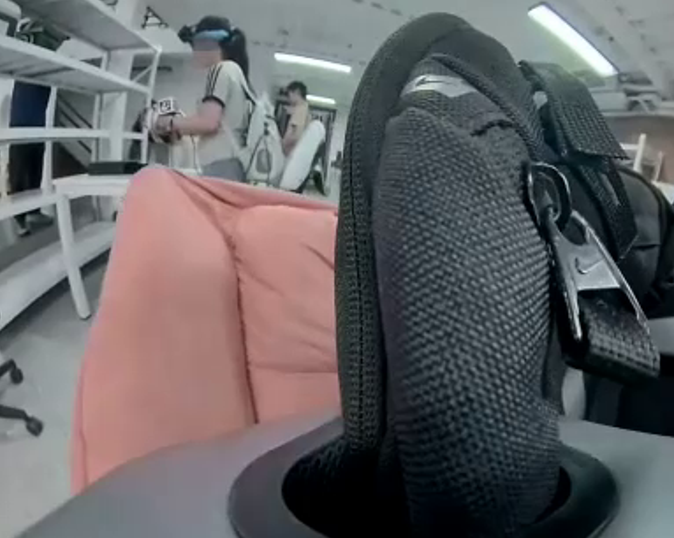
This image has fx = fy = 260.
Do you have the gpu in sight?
no

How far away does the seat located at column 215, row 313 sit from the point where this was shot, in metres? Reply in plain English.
The seat located at column 215, row 313 appears at a camera distance of 0.293 metres.

